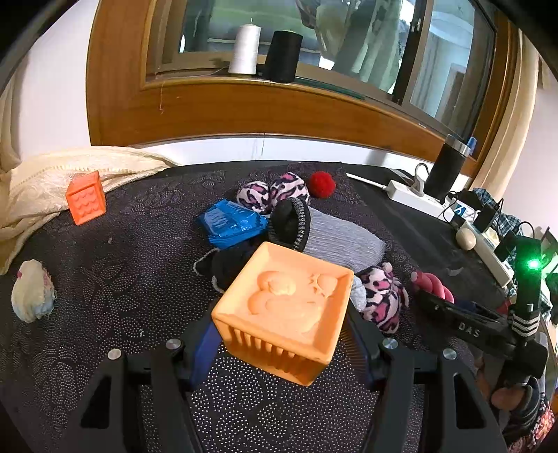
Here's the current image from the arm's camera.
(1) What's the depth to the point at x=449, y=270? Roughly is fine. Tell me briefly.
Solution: Close to 11 inches.
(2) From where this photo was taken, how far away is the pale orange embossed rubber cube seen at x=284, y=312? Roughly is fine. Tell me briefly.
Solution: 4 inches.
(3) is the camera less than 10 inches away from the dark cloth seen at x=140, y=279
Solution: yep
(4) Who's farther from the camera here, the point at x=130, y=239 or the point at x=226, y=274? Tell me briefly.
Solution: The point at x=130, y=239 is the farther one.
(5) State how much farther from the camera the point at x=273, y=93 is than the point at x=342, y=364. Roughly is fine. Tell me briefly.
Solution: 6 inches.
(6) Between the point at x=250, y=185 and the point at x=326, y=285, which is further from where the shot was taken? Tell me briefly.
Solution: The point at x=250, y=185 sits farther back.
